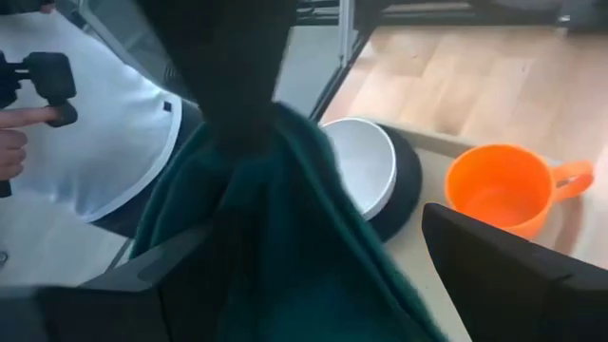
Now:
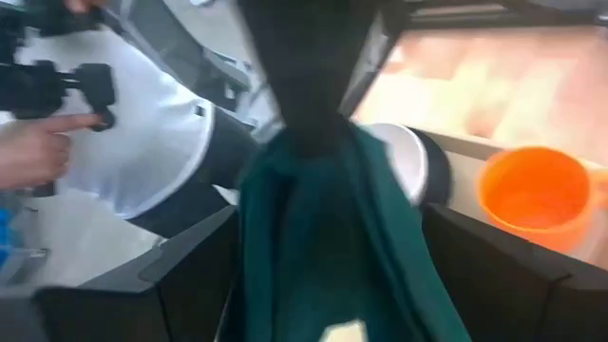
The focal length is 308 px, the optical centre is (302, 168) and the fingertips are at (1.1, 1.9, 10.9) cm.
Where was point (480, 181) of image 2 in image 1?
[447, 180]
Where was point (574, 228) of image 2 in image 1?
[536, 224]
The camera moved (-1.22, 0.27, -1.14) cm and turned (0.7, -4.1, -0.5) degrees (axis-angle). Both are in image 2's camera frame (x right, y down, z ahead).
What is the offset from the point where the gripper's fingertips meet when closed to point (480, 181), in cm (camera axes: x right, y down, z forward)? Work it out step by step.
Match in image 1: (447, 180)
Lens distortion: small
Without the rotation = (447, 180) rotated by (-0.7, 4.1, 0.5) degrees = (475, 186)
Parallax in x = 475 - 480 = -5 px, too small to triangulate
Estimated depth: about 30.8 cm
Right of the camera = (x - centre x) * depth / focal length = (480 - 302) * 30.8 / 308 = 17.8 cm
Down from the camera = (y - centre y) * depth / focal length = (181 - 168) * 30.8 / 308 = 1.3 cm
From the fingertips = (right, down, depth) - fingertips = (17.8, 1.3, 30.8) - (1.1, 1.9, 10.9) = (16.7, -0.6, 19.9) cm
Is that point where the fingertips would close? no
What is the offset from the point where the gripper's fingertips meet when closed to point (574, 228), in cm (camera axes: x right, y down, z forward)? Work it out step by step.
Match in image 1: (536, 224)
Lens distortion: small
Without the rotation = (536, 224) rotated by (-0.7, 4.1, 0.5) degrees = (573, 234)
Parallax in y = 234 - 228 = 6 px, too small to triangulate
Estimated depth: about 25.0 cm
Right of the camera: about 22.4 cm
Down from the camera: about 4.9 cm
From the fingertips = (right, down, depth) - fingertips = (22.4, 4.9, 25.0) - (1.1, 1.9, 10.9) = (21.3, 3.0, 14.1) cm
Is that point where the fingertips would close? no
